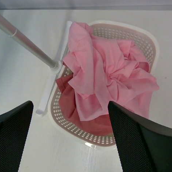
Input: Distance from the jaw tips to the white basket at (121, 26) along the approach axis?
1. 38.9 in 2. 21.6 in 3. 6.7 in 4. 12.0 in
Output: 4
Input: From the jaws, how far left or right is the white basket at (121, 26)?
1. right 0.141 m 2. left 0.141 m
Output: 1
